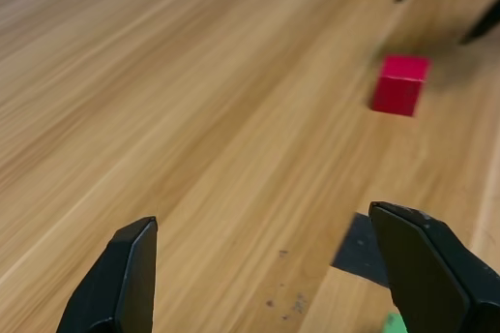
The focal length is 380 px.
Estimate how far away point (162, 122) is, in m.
0.394
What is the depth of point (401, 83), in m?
0.345
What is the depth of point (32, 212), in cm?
33.0
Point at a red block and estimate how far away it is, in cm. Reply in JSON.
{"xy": [403, 74], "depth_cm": 34.5}
